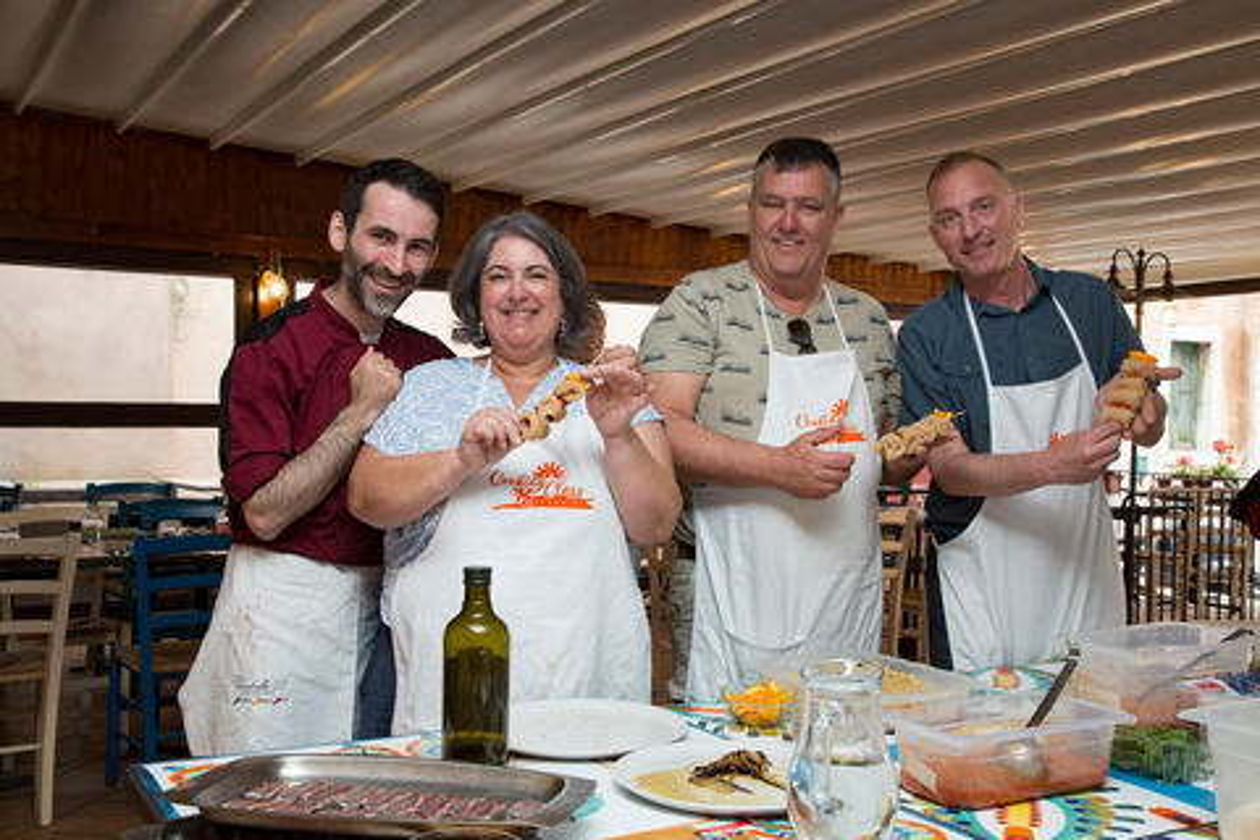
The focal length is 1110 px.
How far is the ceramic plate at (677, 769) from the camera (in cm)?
140.2
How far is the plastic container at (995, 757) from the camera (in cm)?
138.5
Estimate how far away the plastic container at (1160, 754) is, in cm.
146.7
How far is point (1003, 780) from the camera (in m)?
1.36
